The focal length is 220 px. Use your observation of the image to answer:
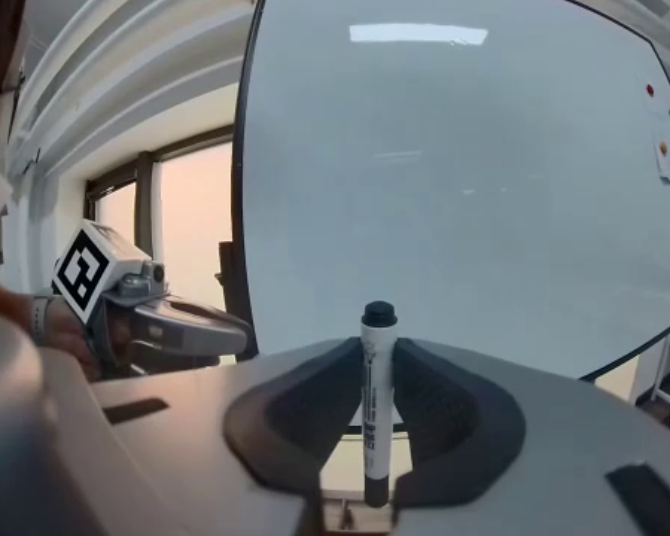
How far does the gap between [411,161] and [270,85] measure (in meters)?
0.267

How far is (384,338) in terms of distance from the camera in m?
0.102

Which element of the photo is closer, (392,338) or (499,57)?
(392,338)

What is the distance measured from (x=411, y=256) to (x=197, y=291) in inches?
53.30

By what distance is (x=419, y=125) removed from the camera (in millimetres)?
266

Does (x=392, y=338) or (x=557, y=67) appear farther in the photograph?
(x=557, y=67)

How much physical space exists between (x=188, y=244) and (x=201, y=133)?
2.083 ft

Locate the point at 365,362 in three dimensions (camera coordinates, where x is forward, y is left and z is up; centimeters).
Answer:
(10.8, -1.4, -4.7)

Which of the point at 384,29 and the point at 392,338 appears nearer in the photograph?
the point at 392,338

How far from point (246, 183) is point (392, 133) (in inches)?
9.11

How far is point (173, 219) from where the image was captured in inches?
49.92

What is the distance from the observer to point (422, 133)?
0.266 meters

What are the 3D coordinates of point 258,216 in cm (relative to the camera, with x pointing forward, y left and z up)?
(33.0, 11.6, 7.4)

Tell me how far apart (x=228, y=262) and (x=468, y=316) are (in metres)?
0.366

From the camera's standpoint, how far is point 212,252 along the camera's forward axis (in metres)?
1.222

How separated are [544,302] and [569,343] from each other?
0.108m

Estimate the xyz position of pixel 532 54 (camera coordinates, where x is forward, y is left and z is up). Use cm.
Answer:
(19.4, -34.2, 38.4)

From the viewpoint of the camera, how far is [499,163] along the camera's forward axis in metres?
0.248

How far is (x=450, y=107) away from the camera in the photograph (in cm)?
25.1

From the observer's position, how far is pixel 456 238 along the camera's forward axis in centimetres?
27.8

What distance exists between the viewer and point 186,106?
803 millimetres
